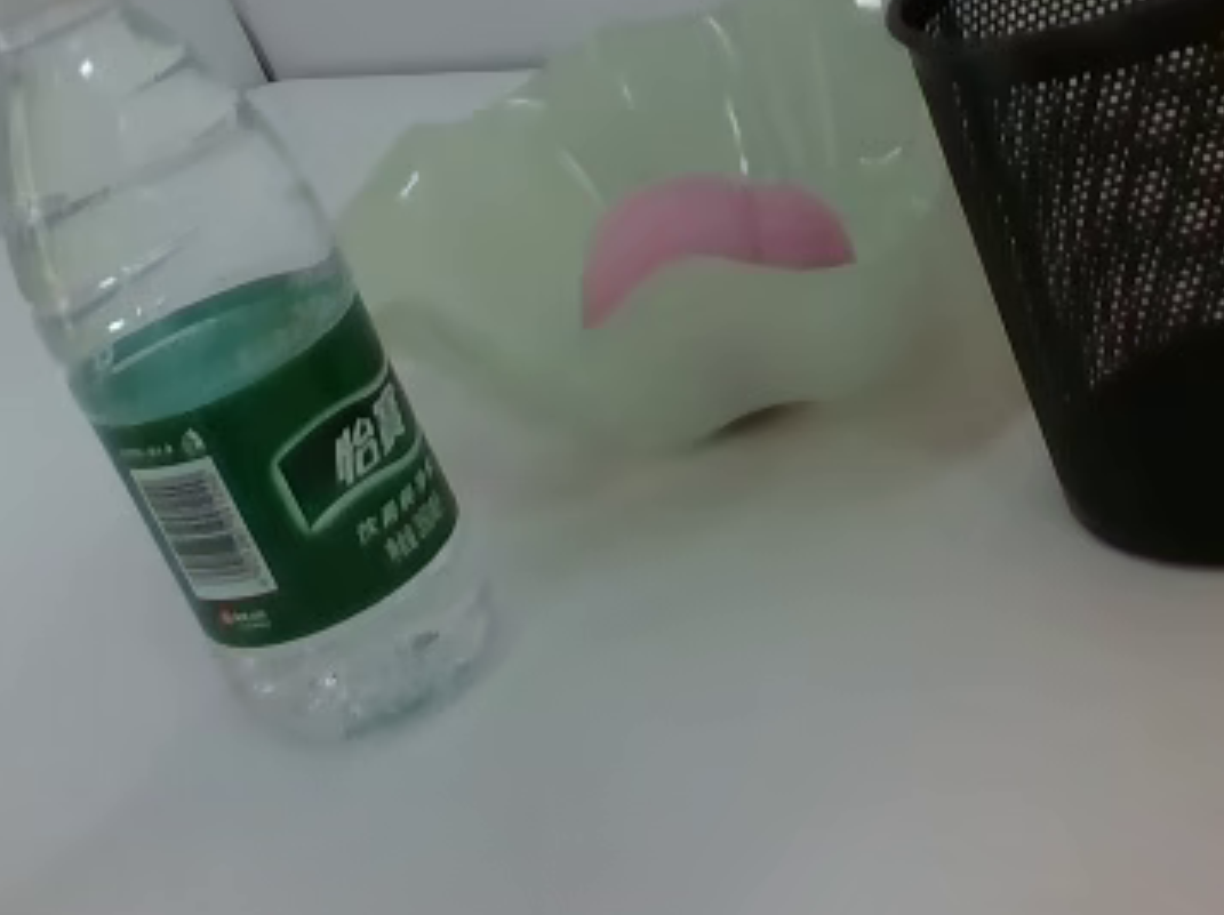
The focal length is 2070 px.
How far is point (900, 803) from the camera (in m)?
0.338
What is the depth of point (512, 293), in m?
0.559
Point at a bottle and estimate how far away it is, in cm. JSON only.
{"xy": [234, 430], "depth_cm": 39.4}
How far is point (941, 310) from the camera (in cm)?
43.8
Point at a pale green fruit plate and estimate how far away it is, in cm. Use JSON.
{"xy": [509, 190], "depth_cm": 57.9}
